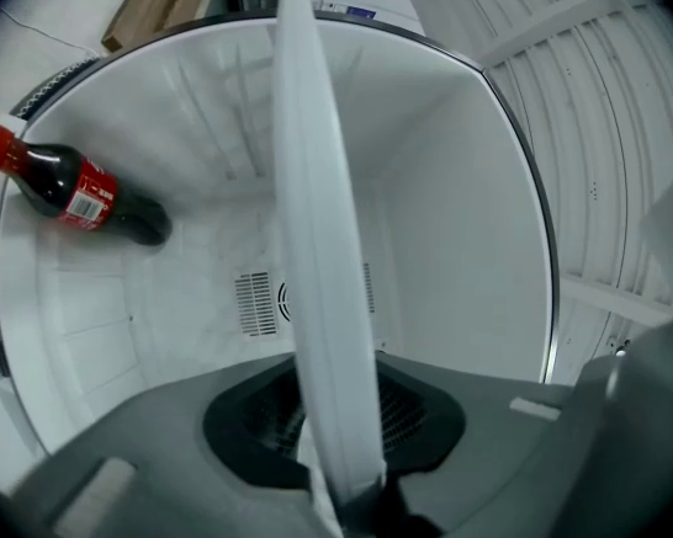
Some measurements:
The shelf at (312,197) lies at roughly 6.5cm from the camera.
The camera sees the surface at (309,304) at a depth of 6.4cm.
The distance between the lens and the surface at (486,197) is 12.1cm.
